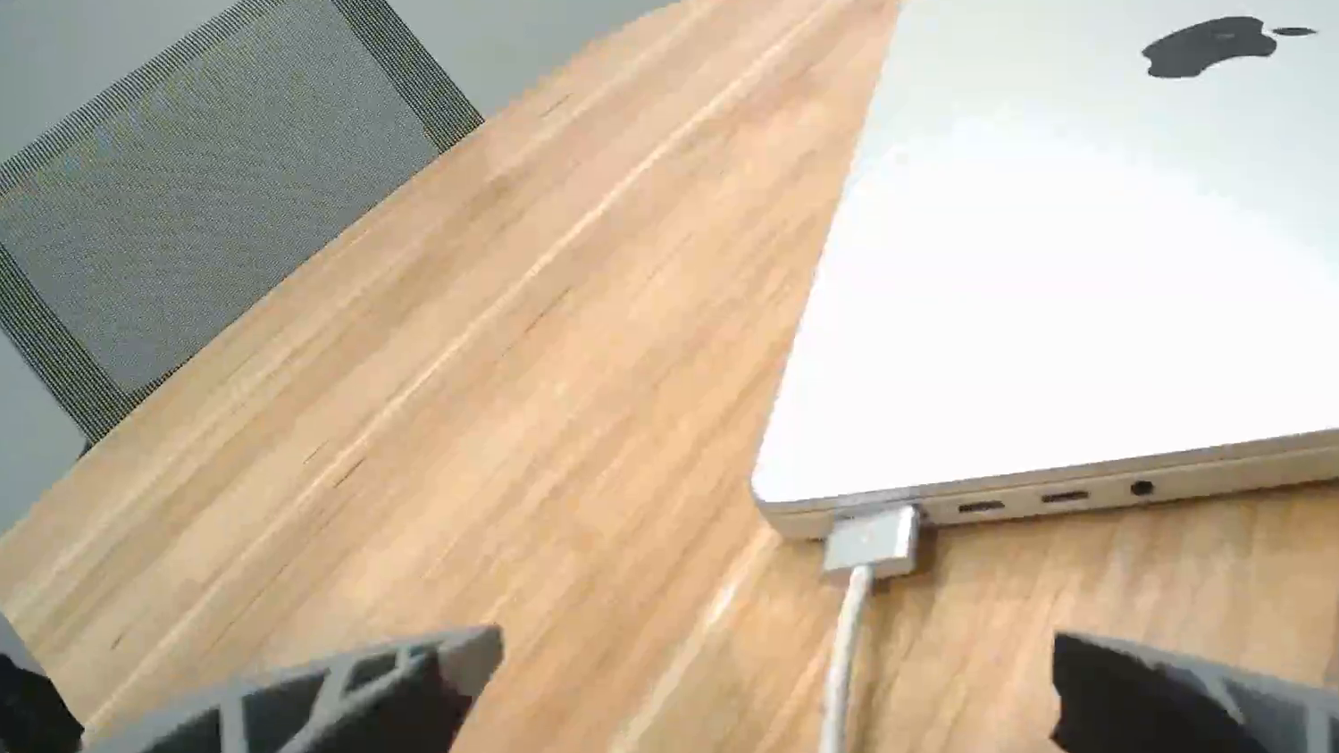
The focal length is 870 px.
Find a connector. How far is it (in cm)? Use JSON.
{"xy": [880, 538], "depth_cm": 15.1}
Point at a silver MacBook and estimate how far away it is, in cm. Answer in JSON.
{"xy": [1292, 180], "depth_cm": 17.4}
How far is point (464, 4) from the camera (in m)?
1.873
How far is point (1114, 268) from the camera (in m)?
0.178
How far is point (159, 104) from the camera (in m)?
0.703
